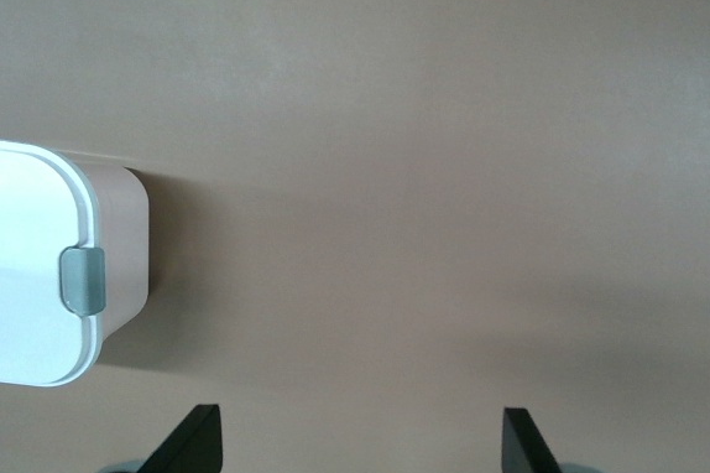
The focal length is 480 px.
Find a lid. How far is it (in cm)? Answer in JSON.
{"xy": [51, 253], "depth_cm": 43.9}
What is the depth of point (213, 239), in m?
0.587
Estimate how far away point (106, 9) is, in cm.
54.1
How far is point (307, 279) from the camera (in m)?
0.591
